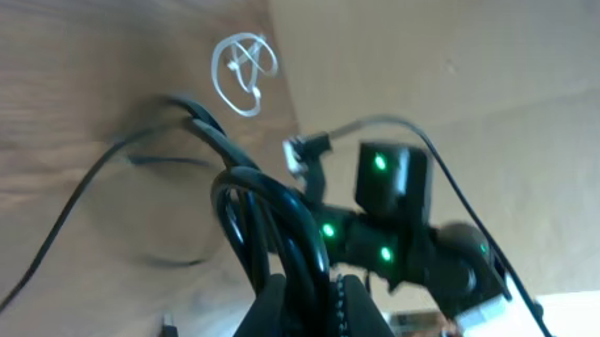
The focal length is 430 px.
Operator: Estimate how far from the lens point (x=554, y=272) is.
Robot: Roughly 0.851m
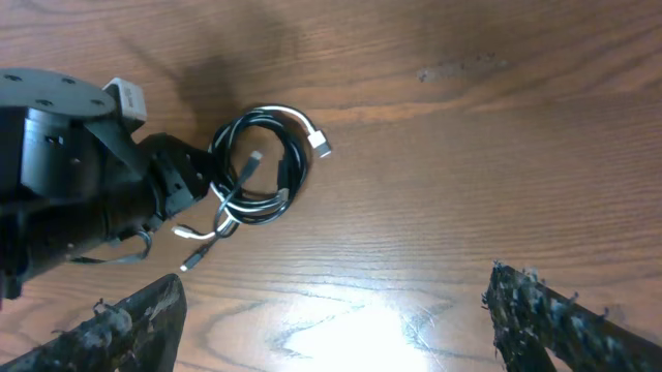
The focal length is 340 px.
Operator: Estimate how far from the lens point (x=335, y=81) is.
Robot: Roughly 0.358m
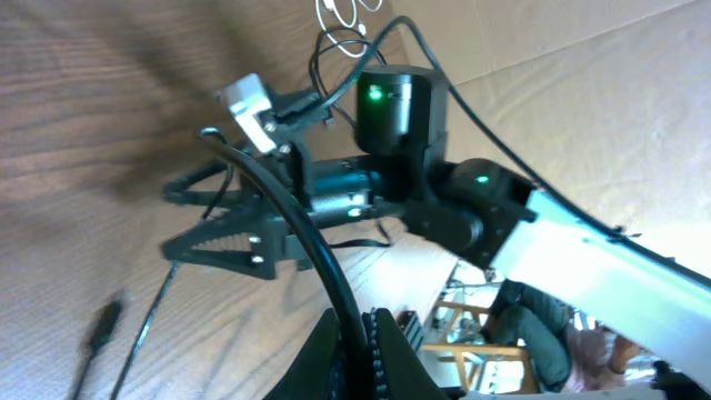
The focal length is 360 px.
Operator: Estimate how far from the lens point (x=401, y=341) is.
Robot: Roughly 0.074m
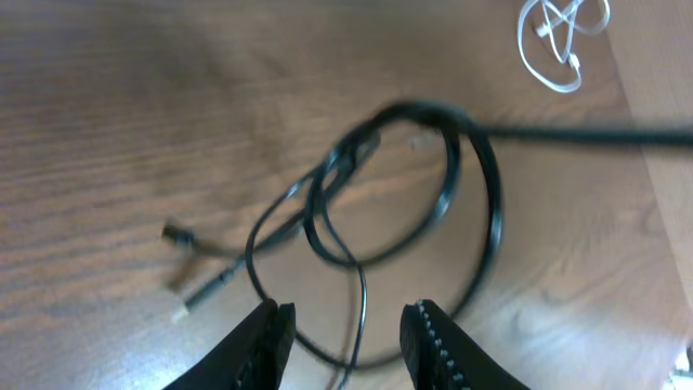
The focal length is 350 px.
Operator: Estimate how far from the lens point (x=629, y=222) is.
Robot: Roughly 0.584m
